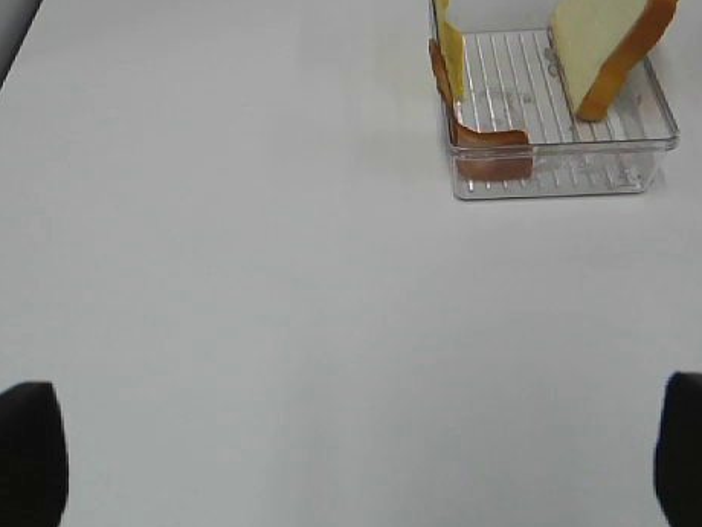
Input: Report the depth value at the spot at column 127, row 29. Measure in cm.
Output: Roughly 60.5 cm.
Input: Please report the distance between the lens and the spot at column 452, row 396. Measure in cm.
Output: Maybe 39.3 cm.
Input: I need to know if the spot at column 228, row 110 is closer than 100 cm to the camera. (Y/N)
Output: Y
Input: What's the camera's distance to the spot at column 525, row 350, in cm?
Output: About 40.8 cm.
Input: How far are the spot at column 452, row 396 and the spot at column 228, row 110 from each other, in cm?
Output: I'd say 27.0 cm.
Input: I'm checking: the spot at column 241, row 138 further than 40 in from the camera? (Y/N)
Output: N
